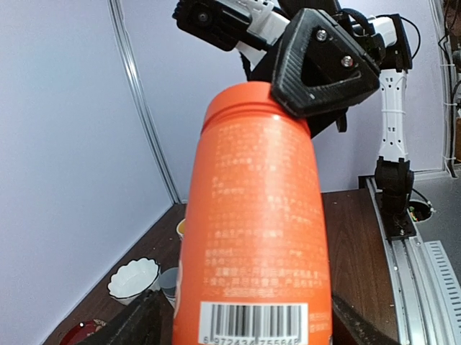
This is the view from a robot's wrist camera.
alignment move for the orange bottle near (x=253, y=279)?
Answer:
Just 0.1 in right and 1.5 in up.
